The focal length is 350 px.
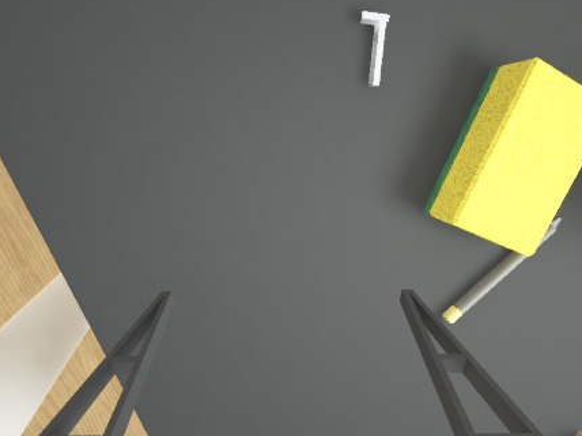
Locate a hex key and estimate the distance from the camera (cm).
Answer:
(377,41), 20.1 cm

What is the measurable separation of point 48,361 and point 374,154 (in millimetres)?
421

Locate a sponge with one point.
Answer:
[518,155]

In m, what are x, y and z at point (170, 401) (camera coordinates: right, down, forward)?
(-0.081, 0.123, 0.233)

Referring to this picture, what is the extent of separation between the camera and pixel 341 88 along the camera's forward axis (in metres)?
0.209

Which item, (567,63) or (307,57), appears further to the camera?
(567,63)

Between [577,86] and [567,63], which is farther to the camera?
[567,63]

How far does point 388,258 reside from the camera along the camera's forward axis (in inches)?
9.54

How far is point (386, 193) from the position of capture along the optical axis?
0.757 ft

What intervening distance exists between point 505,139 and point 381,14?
0.099m

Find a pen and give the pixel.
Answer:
(492, 279)

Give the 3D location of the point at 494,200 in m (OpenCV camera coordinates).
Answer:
(0.120, -0.010, 0.210)

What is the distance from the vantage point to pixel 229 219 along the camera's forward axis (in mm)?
213

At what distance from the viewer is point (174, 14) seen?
181mm

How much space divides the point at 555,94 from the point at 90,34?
254mm

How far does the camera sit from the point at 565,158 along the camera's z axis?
21.4 centimetres

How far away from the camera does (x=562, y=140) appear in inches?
8.28

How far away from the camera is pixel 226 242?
21.6cm

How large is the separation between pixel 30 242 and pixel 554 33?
125.6cm
